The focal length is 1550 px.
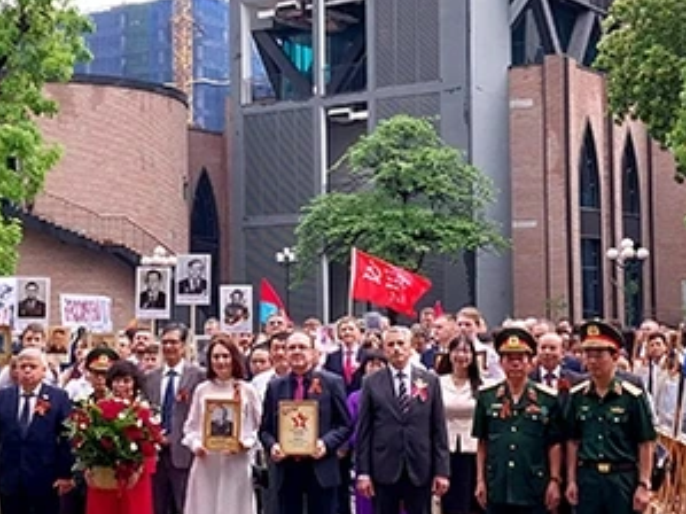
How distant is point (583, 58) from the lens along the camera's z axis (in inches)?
2343

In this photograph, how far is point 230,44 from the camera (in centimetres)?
5777

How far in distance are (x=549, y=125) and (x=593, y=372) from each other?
45.3m

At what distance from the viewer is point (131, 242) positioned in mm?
51296

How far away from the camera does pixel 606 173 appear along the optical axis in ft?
193

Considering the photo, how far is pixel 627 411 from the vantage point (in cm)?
955

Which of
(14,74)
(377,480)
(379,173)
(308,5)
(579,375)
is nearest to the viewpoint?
(377,480)

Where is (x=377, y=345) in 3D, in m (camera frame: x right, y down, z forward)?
(0.26, 0.67, 11.77)

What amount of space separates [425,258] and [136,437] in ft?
134

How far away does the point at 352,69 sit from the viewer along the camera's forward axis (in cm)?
5605

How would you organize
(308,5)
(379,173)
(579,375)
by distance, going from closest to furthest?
(579,375) < (379,173) < (308,5)

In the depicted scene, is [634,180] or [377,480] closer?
[377,480]

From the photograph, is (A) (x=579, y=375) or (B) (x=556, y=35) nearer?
(A) (x=579, y=375)

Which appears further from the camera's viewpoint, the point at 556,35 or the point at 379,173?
the point at 556,35

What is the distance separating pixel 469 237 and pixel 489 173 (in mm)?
7857

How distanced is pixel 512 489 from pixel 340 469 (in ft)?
4.25

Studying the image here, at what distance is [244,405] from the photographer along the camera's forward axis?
1029 cm

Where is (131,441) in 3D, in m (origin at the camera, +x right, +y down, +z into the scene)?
(-1.37, 1.20, 10.05)

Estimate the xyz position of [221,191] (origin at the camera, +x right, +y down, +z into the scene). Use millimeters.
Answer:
(-4656, -2502, 59236)

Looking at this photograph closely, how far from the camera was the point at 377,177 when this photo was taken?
153ft

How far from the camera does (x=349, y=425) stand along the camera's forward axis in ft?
34.8

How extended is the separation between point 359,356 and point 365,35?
44199 mm

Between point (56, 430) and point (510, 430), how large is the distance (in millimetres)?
3051
